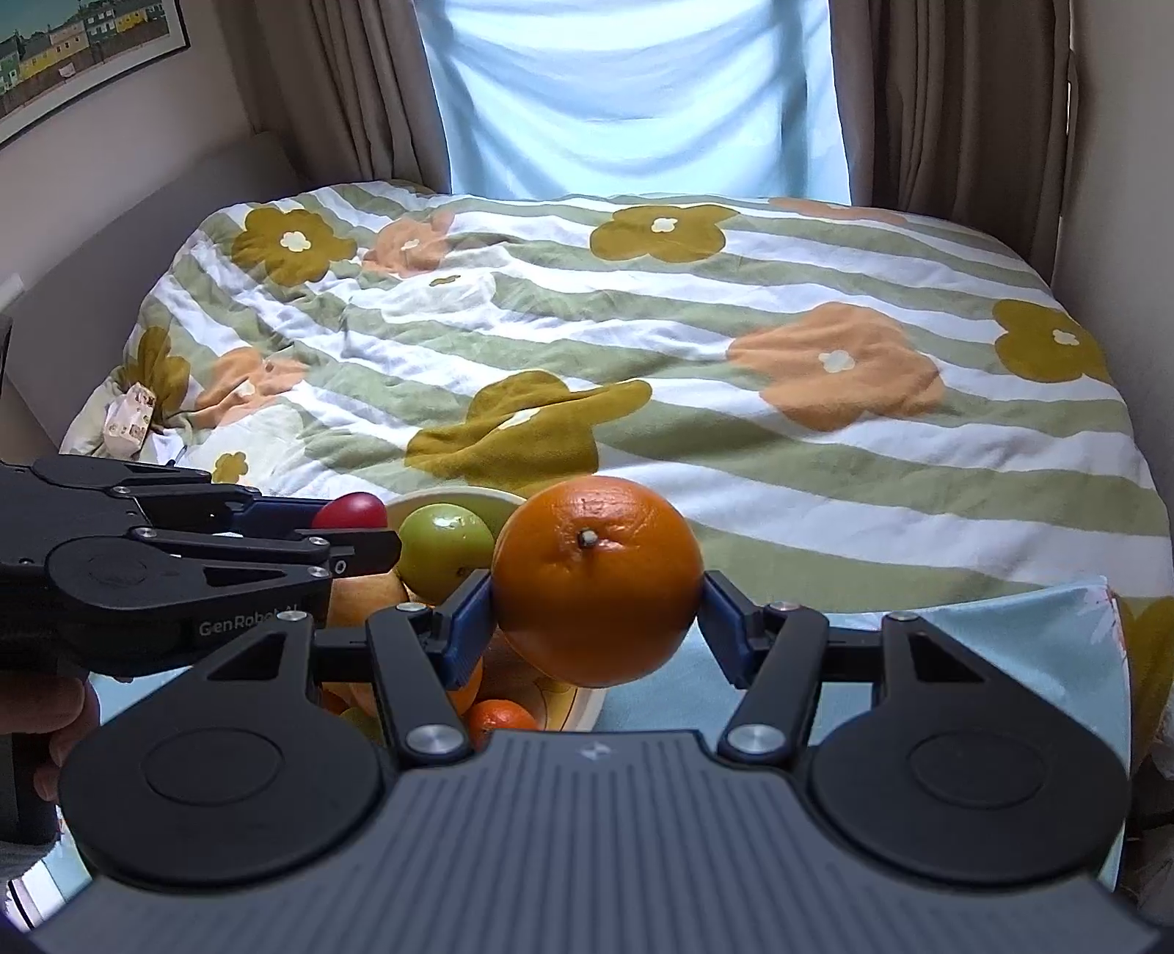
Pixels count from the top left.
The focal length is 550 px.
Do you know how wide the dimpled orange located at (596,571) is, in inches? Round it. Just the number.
2
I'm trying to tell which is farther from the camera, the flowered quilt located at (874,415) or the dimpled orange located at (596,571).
flowered quilt
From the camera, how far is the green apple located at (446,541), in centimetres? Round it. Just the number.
26
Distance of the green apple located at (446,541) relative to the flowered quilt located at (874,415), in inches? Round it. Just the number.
20
